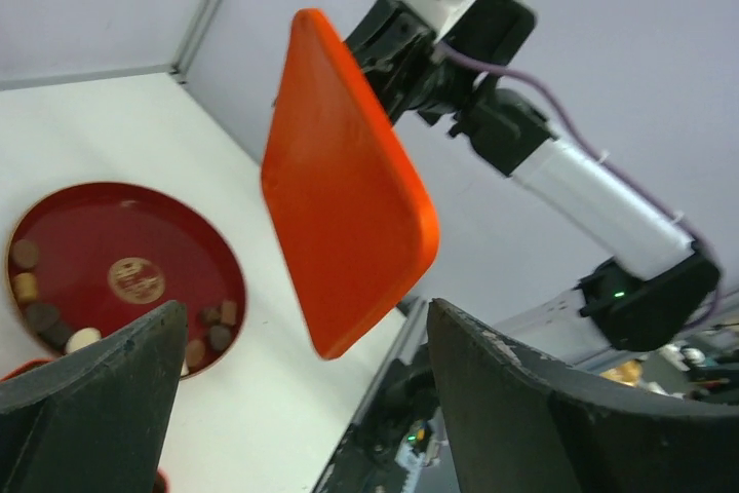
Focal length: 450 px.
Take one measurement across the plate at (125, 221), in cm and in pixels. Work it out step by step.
Real size ≈ 29.6 cm
Edge pixels: (7, 257), (246, 291)
Size in the image = √((246 - 7)² + (291 - 257)²) = 241 px
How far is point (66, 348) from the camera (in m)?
0.47
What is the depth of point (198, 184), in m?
0.77
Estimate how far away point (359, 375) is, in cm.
72.1
